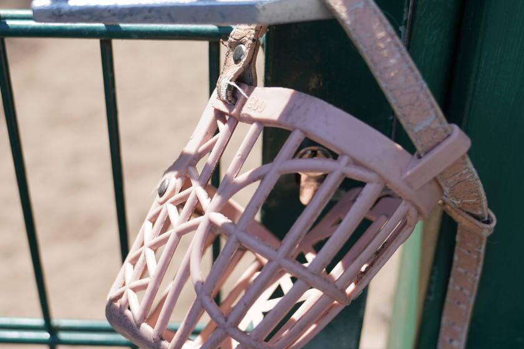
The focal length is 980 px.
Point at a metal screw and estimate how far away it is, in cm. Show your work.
Pixel: (314, 152)
Edge pixels: (297, 154), (330, 153)
Size in the image = √((330 − 297)² + (154 − 153)²) = 33 px
Actual size ≈ 1.5 cm
Depth = focal length × actual size / size in the image = 980 × 1.5 / 33 = 44.5 cm
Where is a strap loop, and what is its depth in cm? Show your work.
Pixel: (470, 219)
Edge pixels: (438, 204), (493, 230)
Size in the image = √((493 − 438)² + (230 − 204)²) = 61 px
Actual size ≈ 2.4 cm
Depth = focal length × actual size / size in the image = 980 × 2.4 / 61 = 38.6 cm
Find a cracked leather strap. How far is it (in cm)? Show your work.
Pixel: (242, 63)
Edge pixels: (224, 101), (252, 25)
Size in the image = √((252 − 224)² + (101 − 25)²) = 81 px
Actual size ≈ 3.1 cm
Depth = focal length × actual size / size in the image = 980 × 3.1 / 81 = 37.5 cm
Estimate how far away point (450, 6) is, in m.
0.414
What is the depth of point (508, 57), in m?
0.419
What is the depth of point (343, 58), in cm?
41.7
